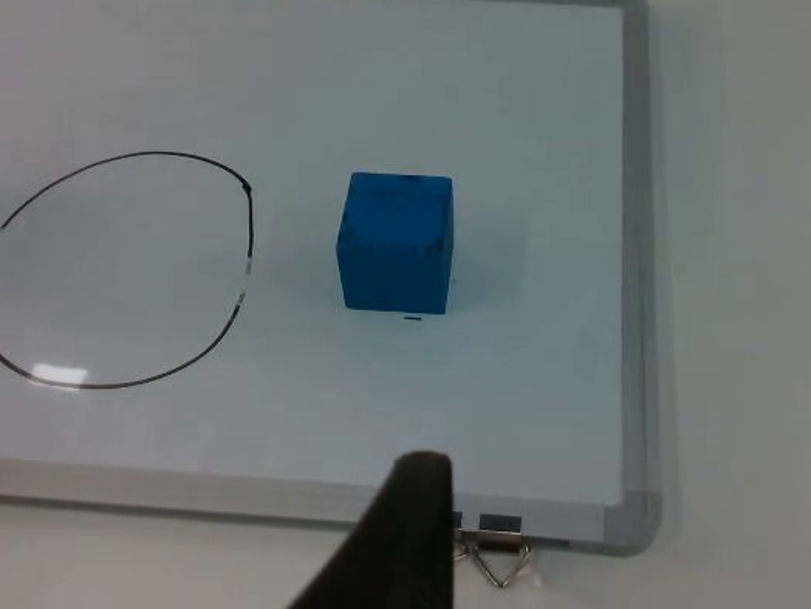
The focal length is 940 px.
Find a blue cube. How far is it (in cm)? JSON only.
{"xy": [398, 242], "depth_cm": 43.0}
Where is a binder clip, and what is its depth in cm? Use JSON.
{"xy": [496, 547], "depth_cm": 39.3}
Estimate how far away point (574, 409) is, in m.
0.431
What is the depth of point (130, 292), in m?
0.479
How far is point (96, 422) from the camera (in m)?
0.433
